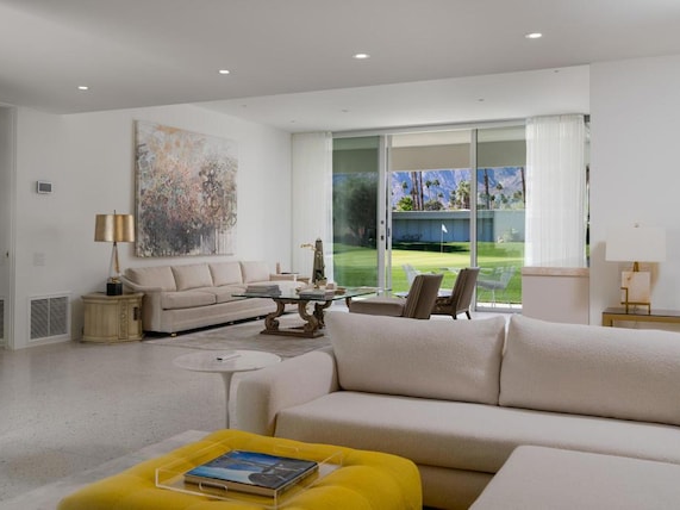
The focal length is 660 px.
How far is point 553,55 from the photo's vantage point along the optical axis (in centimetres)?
515

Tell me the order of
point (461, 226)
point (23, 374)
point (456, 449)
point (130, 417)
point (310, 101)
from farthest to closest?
point (461, 226) → point (310, 101) → point (23, 374) → point (130, 417) → point (456, 449)

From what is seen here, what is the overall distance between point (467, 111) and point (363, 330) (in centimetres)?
691

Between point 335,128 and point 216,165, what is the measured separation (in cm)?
249

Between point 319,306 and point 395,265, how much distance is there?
3649mm

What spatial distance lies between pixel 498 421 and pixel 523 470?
1.94 ft

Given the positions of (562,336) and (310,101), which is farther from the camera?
(310,101)

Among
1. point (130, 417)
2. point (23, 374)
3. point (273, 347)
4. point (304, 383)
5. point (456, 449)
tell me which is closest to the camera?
point (456, 449)

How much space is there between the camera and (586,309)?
5.49 m

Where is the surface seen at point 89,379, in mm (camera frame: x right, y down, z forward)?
(-2087, 1038, 5452)

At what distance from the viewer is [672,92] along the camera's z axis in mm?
5022

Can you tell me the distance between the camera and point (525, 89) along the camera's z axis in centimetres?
826

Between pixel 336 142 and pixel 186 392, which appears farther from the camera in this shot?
pixel 336 142

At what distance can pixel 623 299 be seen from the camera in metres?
5.01

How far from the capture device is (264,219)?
11.0 meters

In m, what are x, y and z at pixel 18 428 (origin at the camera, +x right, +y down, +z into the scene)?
(-2.00, 1.08, 4.05)

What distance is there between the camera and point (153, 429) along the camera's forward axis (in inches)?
159

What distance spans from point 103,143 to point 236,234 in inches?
110

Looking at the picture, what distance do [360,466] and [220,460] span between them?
1.56 ft

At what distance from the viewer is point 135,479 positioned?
2137mm

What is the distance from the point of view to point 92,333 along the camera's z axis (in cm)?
740

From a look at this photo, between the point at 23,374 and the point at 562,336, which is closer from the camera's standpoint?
the point at 562,336

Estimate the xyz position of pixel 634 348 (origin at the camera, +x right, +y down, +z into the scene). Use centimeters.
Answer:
(129, 41, 289)
